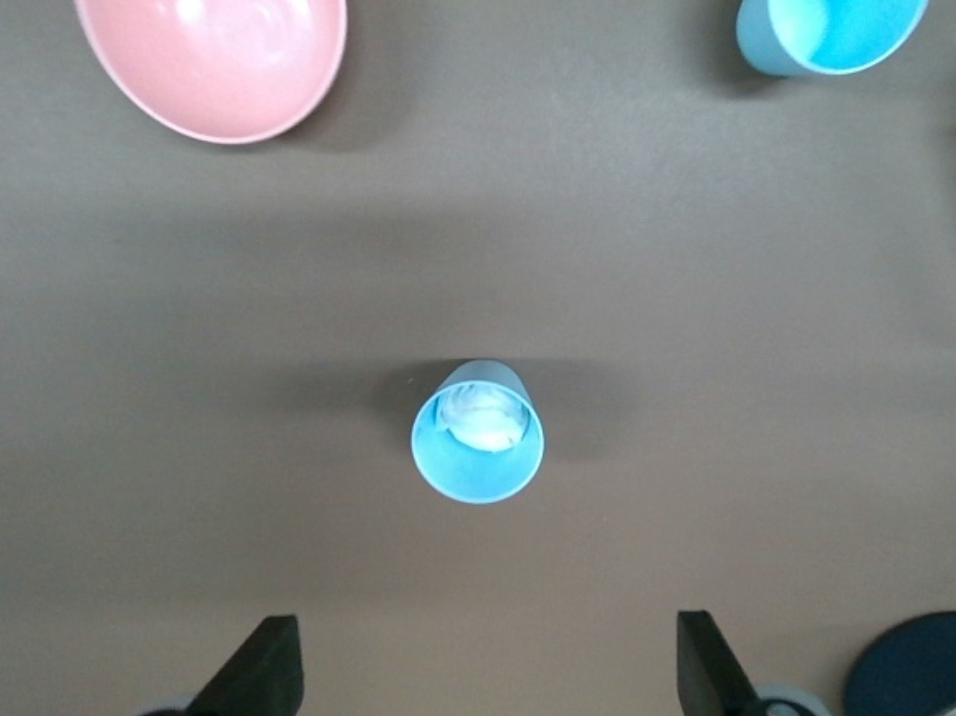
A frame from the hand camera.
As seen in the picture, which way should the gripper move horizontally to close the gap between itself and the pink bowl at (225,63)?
Left
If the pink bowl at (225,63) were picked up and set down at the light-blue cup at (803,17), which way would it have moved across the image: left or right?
Right
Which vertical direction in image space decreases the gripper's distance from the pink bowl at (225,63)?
Up
